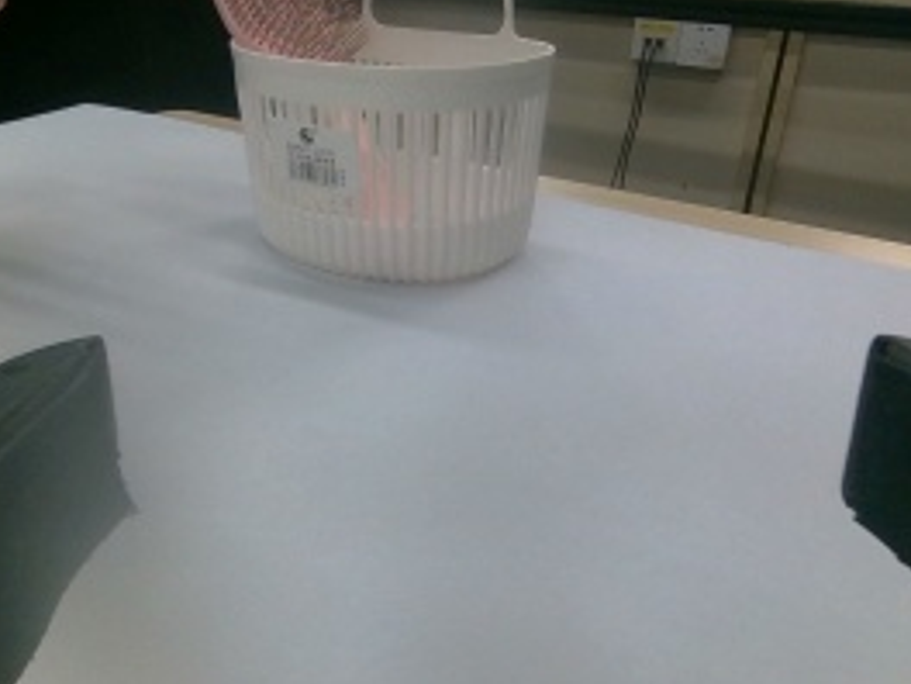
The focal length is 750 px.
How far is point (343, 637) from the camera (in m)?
0.183
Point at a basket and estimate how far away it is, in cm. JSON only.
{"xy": [391, 136], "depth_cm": 31.6}
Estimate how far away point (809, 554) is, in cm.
20.7
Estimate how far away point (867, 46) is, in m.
1.270
